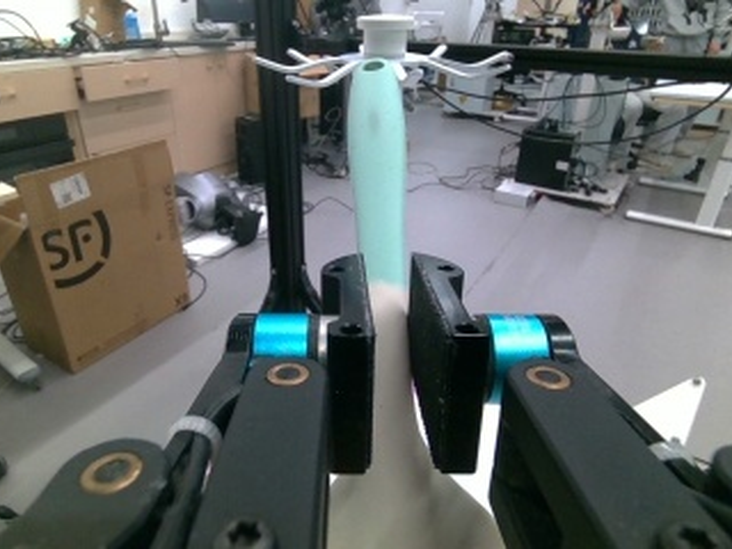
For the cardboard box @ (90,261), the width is 0.6 metres.
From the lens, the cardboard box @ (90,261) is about 1.5 metres away.
